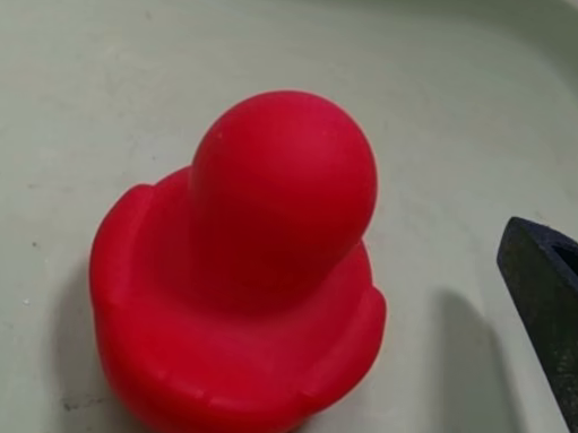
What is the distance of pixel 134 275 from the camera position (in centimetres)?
10.3

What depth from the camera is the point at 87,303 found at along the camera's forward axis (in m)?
0.12

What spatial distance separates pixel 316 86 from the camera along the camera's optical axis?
16.4cm

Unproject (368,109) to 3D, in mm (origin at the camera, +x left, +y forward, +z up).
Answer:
(-16, 164, 23)

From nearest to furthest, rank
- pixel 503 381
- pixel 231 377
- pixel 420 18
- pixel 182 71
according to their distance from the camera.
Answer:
1. pixel 231 377
2. pixel 503 381
3. pixel 182 71
4. pixel 420 18

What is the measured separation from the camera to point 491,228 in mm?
154

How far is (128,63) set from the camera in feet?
0.51

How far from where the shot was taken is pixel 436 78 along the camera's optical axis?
0.17 meters

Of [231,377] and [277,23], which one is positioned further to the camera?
[277,23]

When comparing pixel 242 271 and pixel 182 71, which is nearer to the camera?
pixel 242 271

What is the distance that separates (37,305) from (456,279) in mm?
78

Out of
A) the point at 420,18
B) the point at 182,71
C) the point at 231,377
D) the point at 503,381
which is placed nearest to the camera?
the point at 231,377

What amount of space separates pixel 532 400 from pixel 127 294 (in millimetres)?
76

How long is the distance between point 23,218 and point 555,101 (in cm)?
12.4

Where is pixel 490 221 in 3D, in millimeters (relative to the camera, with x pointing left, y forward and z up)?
(-40, 155, -1)

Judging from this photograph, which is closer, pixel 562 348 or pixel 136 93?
pixel 562 348

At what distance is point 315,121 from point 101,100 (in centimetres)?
6.3

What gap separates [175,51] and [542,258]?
0.286ft

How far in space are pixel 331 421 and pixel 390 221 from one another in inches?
1.74

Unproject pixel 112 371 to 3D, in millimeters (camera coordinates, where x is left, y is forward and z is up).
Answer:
(25, 99, -22)

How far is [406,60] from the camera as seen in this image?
0.18 meters

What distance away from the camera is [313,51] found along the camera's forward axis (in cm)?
17.0

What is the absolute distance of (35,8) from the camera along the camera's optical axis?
0.16 m
